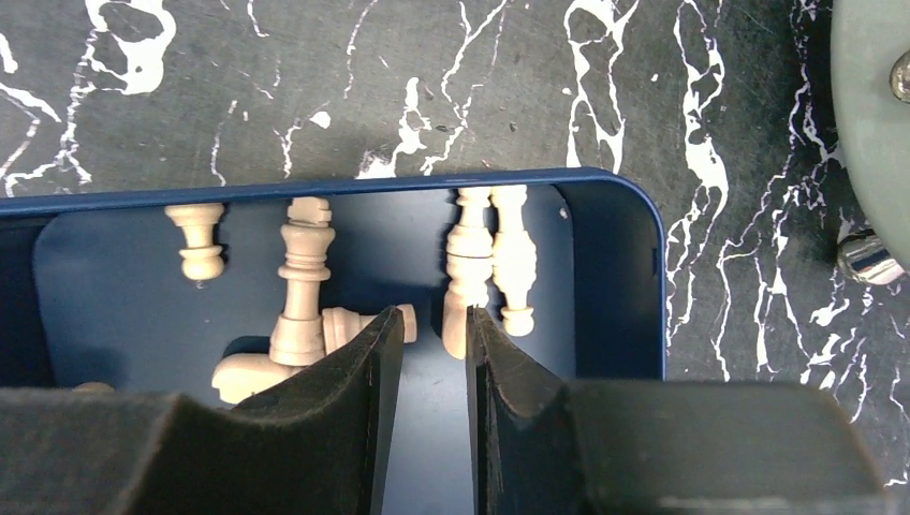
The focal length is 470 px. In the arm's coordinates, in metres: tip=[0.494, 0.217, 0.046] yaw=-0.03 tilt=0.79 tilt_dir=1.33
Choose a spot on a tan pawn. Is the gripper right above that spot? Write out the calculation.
Tan pawn: pixel (194, 217)
Going straight down, the gripper lands at: (420, 303)
Gap right in the image: about -0.070 m
Gap up in the image: about 0.032 m
Image right, in the arm's axes = (cos(yaw), sin(yaw)) = (cos(-0.03), sin(-0.03)) = (1.000, -0.030)
Image up, in the arm's axes = (-sin(yaw), cos(yaw)) = (0.030, 1.000)
Move = gap right * image right + gap up * image up = -0.070 * (1.000, -0.030) + 0.032 * (0.030, 1.000) = (-0.069, 0.034) m
New position = tip + move = (0.494, 0.217) + (-0.069, 0.034) = (0.425, 0.251) m
Length of the move = sqrt((-0.069)^2 + 0.034^2) = 0.077 m
Lined up (within 0.02 m)? 0.077 >= 0.02, so no
